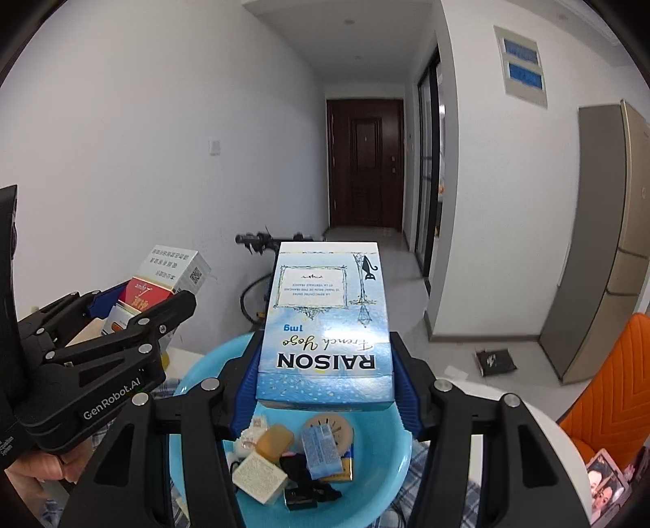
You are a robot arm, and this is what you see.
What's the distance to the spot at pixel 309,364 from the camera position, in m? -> 0.096 m
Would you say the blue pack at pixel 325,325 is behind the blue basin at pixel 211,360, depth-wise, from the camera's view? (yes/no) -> No
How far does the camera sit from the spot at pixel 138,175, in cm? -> 67.0 cm
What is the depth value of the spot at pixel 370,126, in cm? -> 341.0 cm
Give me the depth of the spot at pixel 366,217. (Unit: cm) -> 409.5 cm
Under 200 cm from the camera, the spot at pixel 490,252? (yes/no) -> Yes
